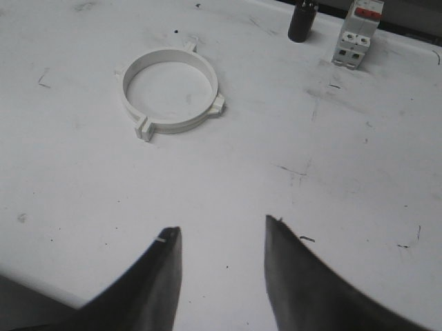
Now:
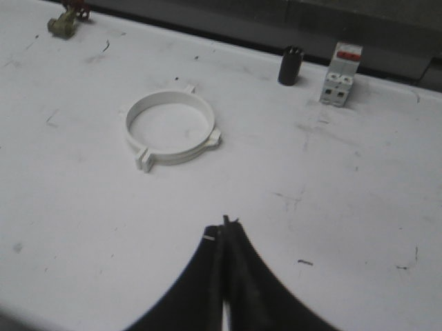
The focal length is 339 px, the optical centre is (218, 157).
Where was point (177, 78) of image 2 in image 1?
[176, 31]
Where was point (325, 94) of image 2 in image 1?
[339, 54]
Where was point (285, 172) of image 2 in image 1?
[291, 144]
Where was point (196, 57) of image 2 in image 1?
[197, 4]
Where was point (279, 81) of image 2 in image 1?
[289, 37]
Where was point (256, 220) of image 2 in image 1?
[260, 195]
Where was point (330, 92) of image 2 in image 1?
[344, 52]
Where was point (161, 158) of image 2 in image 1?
[162, 127]
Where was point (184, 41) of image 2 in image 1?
out of view
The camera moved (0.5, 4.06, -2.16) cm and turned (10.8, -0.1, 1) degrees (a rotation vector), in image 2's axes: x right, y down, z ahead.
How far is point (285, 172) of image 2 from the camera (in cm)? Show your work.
Same point in image 1: (291, 144)
Lens distortion: small
Without the rotation = (291, 144) rotated by (-10.8, 0.1, -1) degrees = (293, 207)
Shift in y = 207 - 172 = 35 px
Pixels from centre = 207 - 157 = 50 px
Depth = (focal length * move down - pixels from centre * move ahead) / shift = (339 * 4.06 - 50 * (-2.16)) / 35 = (1376.34 - (-108)) / 35 = 1484.34 / 35 = 42.4 cm
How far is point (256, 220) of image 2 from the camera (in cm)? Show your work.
Same point in image 1: (260, 195)
Lens distortion: small
Without the rotation = (260, 195) rotated by (-10.8, 0.1, -1) degrees = (264, 261)
Shift in y = 261 - 220 = 41 px
Pixels from centre = 261 - 157 = 104 px
Depth = (focal length * move down - pixels from centre * move ahead) / shift = (339 * 4.06 - 104 * (-2.16)) / 41 = (1376.34 - (-224.64)) / 41 = 1600.98 / 41 = 39.0 cm
